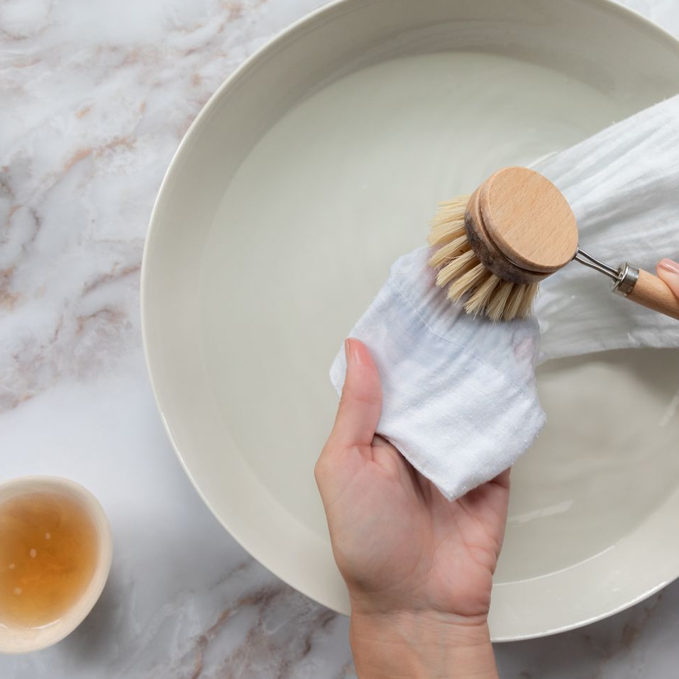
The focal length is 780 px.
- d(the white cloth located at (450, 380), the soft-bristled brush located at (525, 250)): 3.0 in
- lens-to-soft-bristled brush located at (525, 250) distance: 12.7 in
